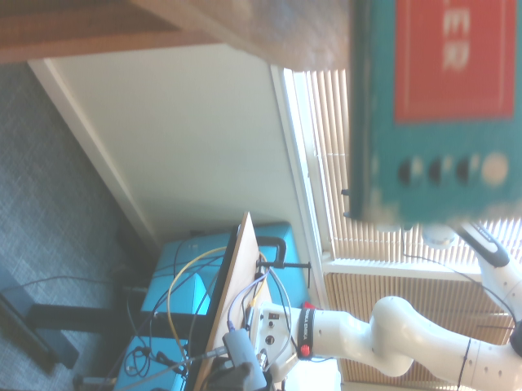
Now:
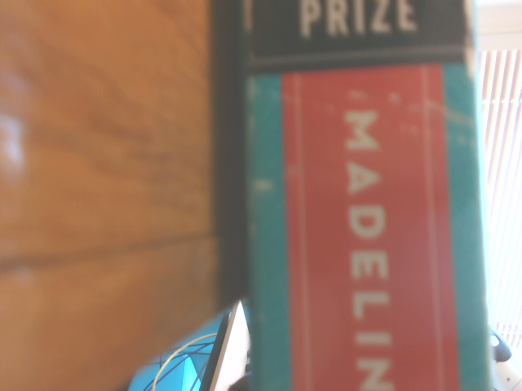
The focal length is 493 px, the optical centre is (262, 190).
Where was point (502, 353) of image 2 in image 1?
[500, 258]
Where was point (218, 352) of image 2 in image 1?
[230, 258]
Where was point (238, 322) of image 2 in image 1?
[247, 232]
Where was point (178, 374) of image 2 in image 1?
[190, 289]
